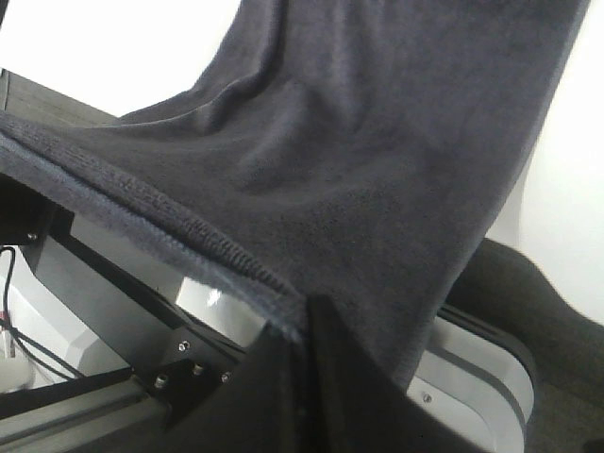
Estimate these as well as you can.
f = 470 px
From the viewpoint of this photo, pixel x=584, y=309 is 29.6 cm away.
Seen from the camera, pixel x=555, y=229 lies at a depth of 30.6 cm.
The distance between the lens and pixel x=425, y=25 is 34.4 cm.
